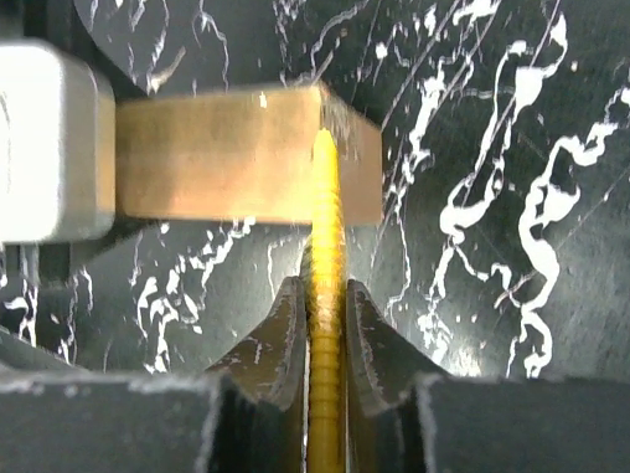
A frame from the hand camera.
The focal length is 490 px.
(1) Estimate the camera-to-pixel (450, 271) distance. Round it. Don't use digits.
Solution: twenty-six centimetres
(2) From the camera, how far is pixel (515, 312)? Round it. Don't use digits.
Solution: twenty-five centimetres
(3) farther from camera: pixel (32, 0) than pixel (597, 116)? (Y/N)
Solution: N
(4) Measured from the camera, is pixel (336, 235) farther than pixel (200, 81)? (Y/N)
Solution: N
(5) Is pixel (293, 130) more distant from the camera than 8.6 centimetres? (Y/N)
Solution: Y
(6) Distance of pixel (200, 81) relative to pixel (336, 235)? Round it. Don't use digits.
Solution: twenty-one centimetres
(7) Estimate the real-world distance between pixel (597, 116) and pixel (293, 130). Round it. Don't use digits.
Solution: fifteen centimetres
